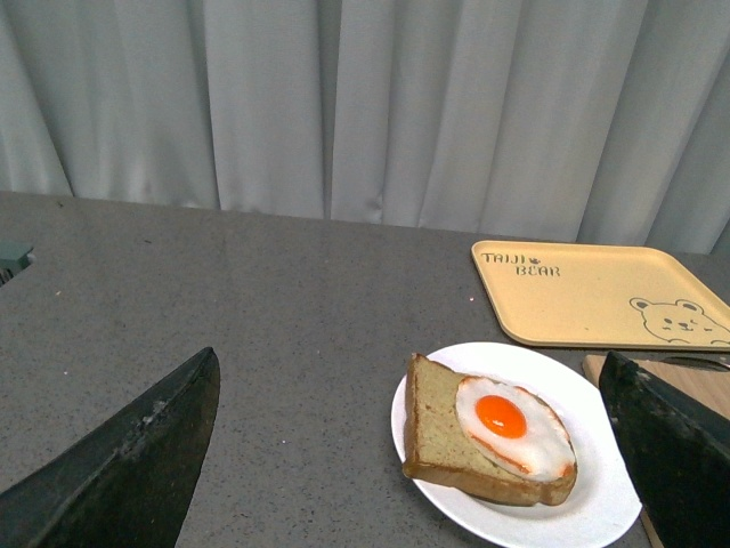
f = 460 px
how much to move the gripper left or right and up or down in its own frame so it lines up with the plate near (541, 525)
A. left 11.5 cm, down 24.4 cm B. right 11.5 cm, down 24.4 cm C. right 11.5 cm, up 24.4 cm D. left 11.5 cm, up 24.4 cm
B. right 11.5 cm, down 24.4 cm
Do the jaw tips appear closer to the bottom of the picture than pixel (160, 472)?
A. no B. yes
A. no
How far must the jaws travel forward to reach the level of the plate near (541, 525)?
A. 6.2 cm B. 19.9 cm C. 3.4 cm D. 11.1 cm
D. 11.1 cm
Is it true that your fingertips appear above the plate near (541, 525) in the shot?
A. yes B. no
A. yes
